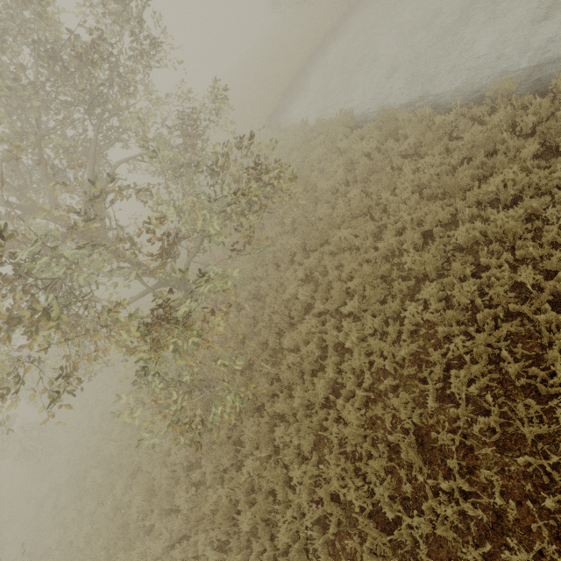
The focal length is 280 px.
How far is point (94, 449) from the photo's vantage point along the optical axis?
1265 centimetres

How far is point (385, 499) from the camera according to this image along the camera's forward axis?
15.9ft

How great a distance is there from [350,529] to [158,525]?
6066 millimetres

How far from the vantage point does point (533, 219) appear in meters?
5.82

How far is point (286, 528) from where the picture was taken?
6090 millimetres

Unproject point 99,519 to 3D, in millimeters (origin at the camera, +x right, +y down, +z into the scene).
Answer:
(-6504, 8582, 10078)

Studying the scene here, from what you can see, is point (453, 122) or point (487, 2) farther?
point (487, 2)

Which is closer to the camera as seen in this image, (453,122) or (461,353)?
(461,353)

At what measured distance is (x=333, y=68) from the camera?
658 inches

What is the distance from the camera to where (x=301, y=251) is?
33.3ft

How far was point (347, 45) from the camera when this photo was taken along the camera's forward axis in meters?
17.0

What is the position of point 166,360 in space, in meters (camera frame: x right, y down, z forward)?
(-1.90, 1.33, 4.66)

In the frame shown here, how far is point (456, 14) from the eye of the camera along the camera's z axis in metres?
11.5

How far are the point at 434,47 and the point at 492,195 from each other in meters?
9.20

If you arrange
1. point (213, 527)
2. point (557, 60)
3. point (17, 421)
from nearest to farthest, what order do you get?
point (213, 527) < point (557, 60) < point (17, 421)

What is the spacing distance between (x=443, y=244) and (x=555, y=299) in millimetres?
2393

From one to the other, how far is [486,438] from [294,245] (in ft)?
24.0

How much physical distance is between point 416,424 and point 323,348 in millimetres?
2838

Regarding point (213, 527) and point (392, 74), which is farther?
point (392, 74)

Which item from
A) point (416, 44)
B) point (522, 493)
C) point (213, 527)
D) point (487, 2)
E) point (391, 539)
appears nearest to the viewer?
point (522, 493)
